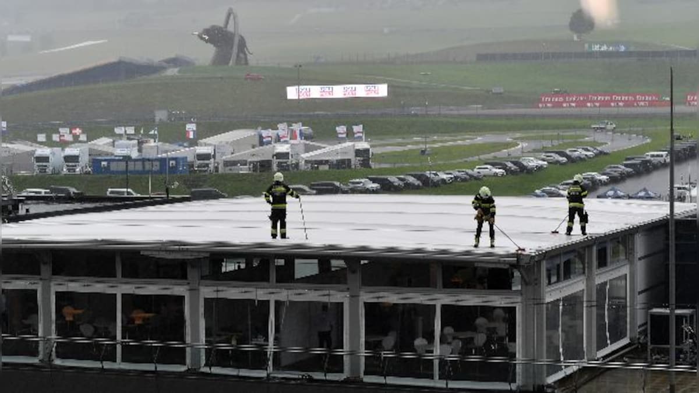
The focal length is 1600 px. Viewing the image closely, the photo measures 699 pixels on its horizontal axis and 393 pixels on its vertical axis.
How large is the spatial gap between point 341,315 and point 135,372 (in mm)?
4457

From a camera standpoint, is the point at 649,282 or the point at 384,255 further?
the point at 649,282

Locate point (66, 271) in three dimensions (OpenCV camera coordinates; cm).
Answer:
(-602, 159, 3416)

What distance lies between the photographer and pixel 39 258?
34.2 metres

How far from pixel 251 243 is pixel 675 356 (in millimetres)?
9516

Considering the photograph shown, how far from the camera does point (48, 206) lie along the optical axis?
171 ft

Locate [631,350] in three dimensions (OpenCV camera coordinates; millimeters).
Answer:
(6429, 3503, 36562)

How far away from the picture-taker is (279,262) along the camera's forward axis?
107ft

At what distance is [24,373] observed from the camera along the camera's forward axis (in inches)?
1309

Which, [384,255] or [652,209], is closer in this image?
[384,255]

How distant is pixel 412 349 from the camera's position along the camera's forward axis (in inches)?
1223

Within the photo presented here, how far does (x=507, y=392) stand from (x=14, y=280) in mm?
11268

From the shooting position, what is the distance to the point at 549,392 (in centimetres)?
2978

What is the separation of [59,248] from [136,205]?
15.2m

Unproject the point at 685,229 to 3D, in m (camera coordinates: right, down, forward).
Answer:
(8.32, 0.81, 39.75)

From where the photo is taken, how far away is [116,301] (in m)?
33.6

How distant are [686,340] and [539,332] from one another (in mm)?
5675

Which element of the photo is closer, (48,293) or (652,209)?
(48,293)

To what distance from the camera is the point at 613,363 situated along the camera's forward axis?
2977cm

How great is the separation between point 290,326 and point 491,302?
171 inches

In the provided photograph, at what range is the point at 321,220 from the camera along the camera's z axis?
136ft
